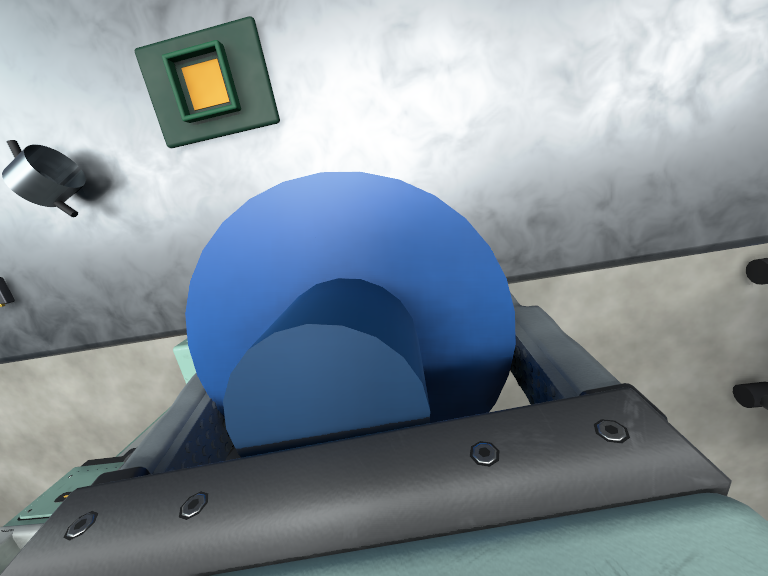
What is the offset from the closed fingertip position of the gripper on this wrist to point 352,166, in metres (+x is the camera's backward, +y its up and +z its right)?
(-0.367, 0.207, -0.043)

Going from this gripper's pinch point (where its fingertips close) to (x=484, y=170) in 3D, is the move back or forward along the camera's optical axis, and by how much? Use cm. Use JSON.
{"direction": "forward", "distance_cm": 35.4}

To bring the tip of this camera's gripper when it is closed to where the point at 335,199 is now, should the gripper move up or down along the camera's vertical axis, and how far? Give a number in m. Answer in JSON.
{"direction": "up", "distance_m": 0.040}

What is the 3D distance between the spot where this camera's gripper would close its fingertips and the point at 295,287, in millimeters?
61

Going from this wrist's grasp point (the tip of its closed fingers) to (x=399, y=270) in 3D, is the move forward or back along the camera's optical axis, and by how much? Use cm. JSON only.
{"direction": "back", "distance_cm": 5.8}

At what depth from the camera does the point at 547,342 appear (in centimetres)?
9.6

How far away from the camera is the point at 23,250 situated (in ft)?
1.977

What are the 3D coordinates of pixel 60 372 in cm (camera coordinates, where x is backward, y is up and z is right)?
(-172.5, -44.1, -168.9)

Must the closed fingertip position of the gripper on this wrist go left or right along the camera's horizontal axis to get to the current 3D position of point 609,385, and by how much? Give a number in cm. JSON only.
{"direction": "right", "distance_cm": 6.0}

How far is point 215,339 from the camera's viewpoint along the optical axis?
101mm

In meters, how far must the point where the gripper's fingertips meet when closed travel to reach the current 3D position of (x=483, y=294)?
0.068

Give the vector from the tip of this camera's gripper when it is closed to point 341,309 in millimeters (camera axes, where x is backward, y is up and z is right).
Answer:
(82, 12, -2)

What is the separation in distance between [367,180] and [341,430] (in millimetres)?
61

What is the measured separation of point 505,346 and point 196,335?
0.094m

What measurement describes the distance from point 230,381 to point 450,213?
6.6 cm

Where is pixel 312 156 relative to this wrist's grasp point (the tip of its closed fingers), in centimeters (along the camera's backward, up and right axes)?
(-36.7, 22.3, -10.5)

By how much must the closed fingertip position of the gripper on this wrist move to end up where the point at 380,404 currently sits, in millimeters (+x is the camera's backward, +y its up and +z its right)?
(86, -7, 6)

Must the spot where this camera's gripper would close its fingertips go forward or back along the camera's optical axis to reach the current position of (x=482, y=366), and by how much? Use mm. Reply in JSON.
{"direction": "back", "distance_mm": 51}

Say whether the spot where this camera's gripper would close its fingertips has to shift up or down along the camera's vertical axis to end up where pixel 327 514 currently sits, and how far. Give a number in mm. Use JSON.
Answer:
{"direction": "down", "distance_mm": 18}

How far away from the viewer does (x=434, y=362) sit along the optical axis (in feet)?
0.332
